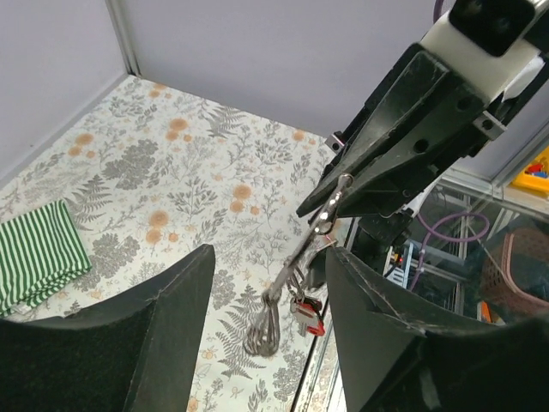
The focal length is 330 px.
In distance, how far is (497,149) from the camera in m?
0.75

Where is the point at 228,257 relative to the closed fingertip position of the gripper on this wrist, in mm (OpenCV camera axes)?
(-88, 72, 492)

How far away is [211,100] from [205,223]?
0.39 metres

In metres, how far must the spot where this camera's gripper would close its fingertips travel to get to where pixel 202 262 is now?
0.04

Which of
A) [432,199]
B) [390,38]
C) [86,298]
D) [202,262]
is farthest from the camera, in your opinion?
[432,199]

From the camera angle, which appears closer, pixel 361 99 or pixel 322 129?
pixel 361 99

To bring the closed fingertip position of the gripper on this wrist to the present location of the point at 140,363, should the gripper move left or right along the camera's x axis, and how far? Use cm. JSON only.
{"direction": "left", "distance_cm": 2.5}

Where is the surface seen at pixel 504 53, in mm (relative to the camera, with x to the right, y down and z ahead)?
(133, -91, 192)

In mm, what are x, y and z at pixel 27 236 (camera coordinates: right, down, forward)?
(-468, 49, 618)

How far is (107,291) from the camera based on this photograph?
58.7cm

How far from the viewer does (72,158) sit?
0.75 meters

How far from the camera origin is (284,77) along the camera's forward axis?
826mm

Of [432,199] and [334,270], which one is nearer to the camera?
[334,270]

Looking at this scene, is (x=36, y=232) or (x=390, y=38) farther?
(x=390, y=38)

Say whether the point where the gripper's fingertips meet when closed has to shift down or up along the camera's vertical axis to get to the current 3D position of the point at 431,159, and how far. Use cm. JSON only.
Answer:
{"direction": "up", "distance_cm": 5.2}

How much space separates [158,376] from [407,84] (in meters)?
0.20

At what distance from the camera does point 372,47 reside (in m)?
0.69

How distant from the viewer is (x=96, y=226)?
0.66m

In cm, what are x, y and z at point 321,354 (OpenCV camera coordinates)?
(7.5, 24.1, 55.7)

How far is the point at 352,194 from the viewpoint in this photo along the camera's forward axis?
19.7cm

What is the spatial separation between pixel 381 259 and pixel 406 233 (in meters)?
0.11

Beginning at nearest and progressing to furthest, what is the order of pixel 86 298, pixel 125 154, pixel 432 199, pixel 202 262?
pixel 202 262 < pixel 86 298 < pixel 125 154 < pixel 432 199

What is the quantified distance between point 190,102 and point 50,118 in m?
0.33

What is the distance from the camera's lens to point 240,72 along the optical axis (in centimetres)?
86.0

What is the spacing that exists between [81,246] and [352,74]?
0.67m

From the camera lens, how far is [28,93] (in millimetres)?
709
